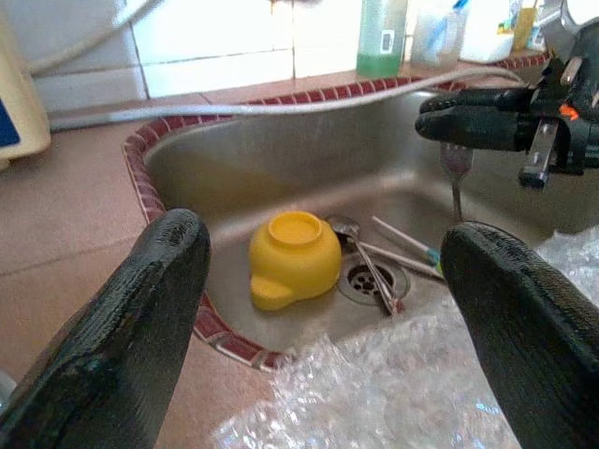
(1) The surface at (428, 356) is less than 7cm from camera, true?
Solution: No
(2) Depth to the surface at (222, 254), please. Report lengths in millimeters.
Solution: Around 433mm
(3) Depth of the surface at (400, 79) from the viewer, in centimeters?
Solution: Around 51.8cm
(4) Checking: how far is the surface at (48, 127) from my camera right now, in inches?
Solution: Around 11.3in
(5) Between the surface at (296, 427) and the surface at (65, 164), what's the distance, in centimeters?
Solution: Around 29.3cm
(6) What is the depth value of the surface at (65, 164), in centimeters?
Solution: Around 30.2cm
